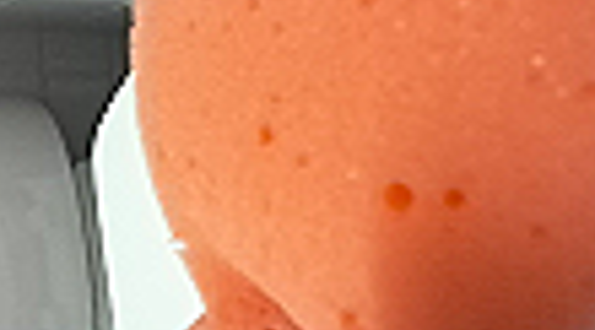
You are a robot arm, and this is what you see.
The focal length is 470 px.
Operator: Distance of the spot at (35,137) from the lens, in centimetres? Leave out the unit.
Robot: 41.5
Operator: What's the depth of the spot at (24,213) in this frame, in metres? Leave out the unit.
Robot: 0.399
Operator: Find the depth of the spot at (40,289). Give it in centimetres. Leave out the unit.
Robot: 40.3
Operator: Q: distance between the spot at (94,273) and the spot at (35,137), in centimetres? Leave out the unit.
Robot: 13.0
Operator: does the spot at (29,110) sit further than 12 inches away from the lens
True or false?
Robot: true
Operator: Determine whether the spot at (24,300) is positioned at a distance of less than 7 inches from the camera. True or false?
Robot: false
